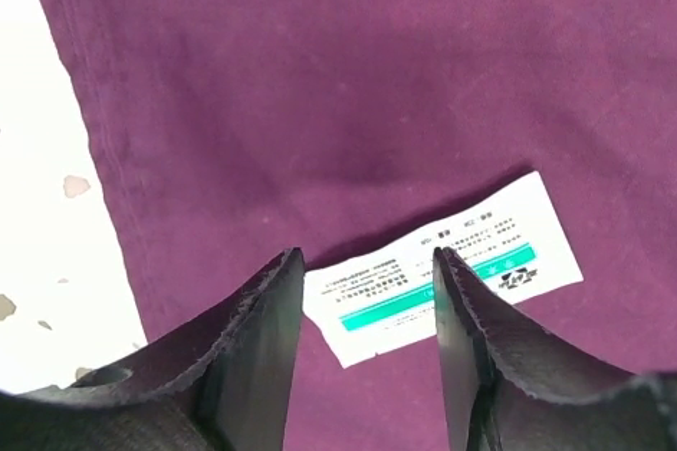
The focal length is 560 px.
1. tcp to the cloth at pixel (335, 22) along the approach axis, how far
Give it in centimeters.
It's 5.0 centimeters.
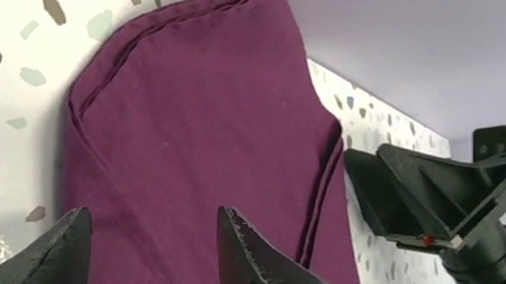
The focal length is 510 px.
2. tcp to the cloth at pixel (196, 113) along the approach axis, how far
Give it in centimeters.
It's 9.8 centimeters.
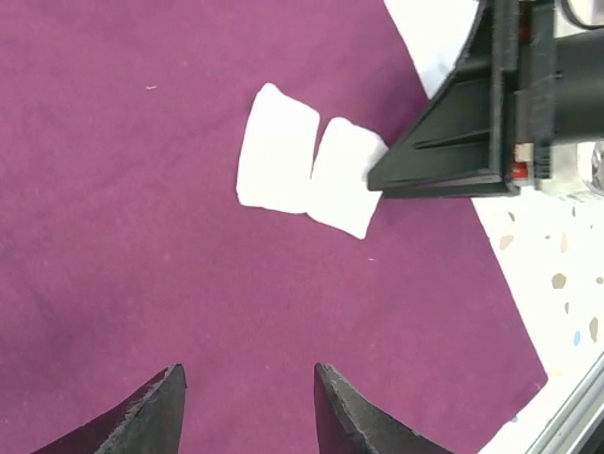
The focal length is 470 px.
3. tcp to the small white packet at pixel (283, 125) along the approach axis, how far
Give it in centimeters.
It's 19.2 centimeters.
